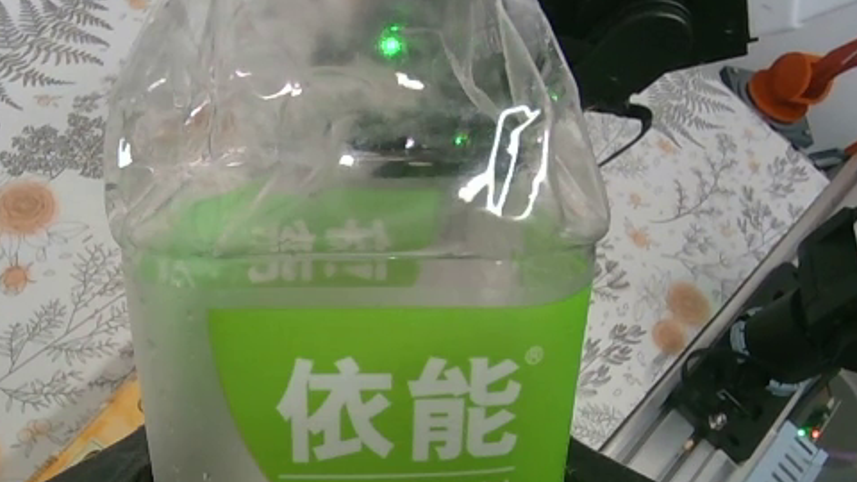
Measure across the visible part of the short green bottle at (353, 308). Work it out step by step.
True size ≈ 5.1 cm
Edge pixels: (129, 308), (586, 308)
Size in pixels = 586 − 129 = 457 px
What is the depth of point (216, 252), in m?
0.07
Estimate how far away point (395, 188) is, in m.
0.07
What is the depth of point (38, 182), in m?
0.48
